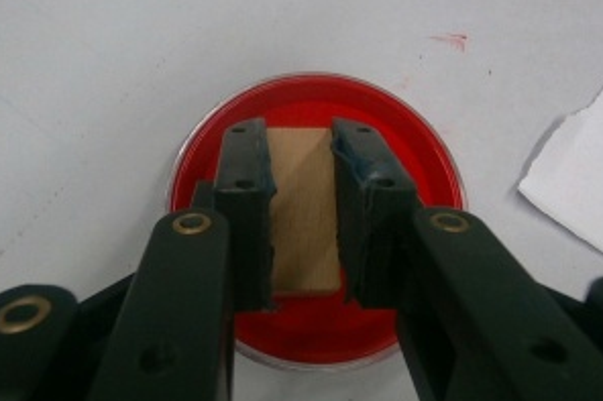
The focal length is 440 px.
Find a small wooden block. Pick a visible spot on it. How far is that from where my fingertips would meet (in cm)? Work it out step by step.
Where the fingertips would meet: pixel (294, 168), depth ~ 10.8 cm
Small wooden block: pixel (306, 210), depth ~ 8.9 cm
Forward = object depth - fingertip depth = 8.9 - 10.8 = -1.9 cm
Right of the fingertips ~ 0.2 cm
Down from the fingertips ~ 0.9 cm
Total distance = sqrt(forward**2 + right**2 + down**2) = sqrt((-1.9)**2 + 0.2**2 + 0.9**2) = 2.1 cm
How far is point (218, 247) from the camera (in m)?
0.069
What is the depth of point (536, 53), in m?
0.142
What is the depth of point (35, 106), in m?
0.135
